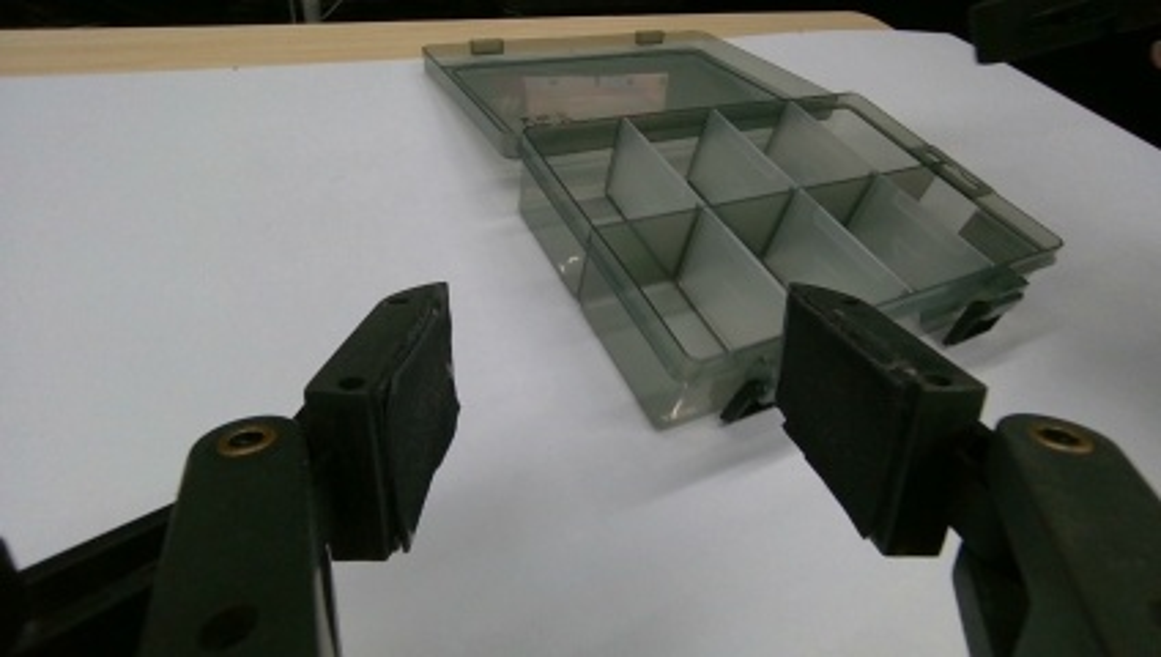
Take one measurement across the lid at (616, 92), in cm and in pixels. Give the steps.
Physical span ≈ 20.7 cm
Endpoints: (457, 100), (813, 83)
Apparent span = √((813 − 457)² + (100 − 83)²) = 356 px
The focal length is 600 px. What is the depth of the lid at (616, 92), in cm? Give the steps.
Depth = focal length × physical span / apparent span = 600 × 20.7 / 356 = 34.9 cm
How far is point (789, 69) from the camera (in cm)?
42.6
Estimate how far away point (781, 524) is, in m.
0.19
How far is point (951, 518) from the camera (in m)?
0.08
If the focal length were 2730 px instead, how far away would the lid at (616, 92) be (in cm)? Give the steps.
Depth = focal length × physical span / apparent span = 2730 × 20.7 / 356 = 158.7 cm
